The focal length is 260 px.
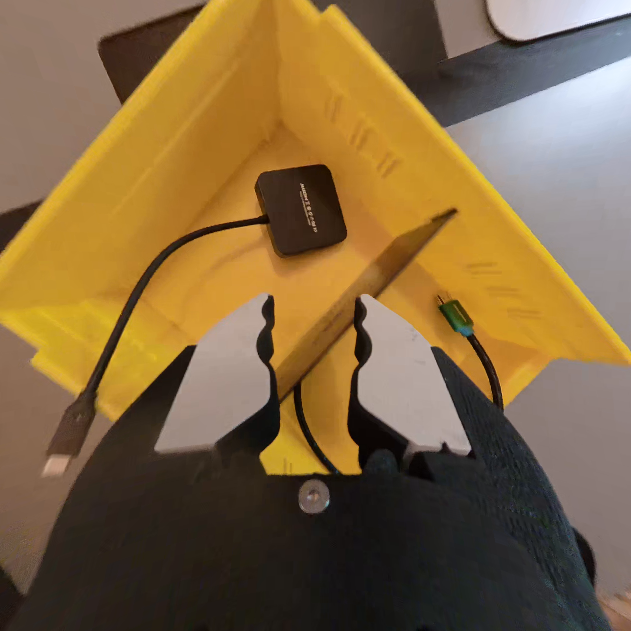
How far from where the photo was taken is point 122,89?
0.652ft

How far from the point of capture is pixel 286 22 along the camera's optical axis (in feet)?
0.44

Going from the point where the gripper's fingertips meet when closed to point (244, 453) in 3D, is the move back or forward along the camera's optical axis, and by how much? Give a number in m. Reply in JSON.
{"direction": "back", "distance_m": 0.085}

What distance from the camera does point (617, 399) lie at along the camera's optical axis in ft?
0.91

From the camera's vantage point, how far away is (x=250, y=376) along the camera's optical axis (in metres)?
0.08

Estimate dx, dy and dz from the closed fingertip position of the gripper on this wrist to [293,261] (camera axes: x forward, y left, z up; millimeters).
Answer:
(81, 18, 37)

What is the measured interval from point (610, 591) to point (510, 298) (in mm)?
430

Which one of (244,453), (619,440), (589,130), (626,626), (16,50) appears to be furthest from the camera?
(626,626)

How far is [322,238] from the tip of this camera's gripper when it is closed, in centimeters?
7.9

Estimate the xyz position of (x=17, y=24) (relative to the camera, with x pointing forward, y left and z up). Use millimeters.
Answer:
(187, 211, 206)

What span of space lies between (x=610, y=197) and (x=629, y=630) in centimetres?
49.6

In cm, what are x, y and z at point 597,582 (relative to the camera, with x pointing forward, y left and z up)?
(31.3, -33.5, -31.6)

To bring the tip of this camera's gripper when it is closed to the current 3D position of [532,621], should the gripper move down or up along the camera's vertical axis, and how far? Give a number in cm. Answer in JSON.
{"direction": "down", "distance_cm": 5.2}

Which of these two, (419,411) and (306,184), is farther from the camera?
(306,184)

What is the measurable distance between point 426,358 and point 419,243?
0.321ft

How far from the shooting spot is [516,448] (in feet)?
0.20

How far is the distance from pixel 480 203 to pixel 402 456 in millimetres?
136

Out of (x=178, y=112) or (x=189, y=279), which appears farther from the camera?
(x=189, y=279)

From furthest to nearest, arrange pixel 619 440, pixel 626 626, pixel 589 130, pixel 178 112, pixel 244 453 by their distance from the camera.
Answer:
pixel 626 626 > pixel 619 440 > pixel 589 130 > pixel 178 112 > pixel 244 453

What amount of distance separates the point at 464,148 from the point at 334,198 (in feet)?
0.41

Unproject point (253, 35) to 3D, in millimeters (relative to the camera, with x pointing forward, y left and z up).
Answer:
(131, 31, 138)

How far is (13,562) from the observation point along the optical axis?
0.798ft

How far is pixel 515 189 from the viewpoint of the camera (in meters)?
0.24

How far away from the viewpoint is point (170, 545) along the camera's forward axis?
4.3 cm

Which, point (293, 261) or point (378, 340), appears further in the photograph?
point (293, 261)

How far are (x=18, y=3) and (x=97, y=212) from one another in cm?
20.1

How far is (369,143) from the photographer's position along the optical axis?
0.16 m
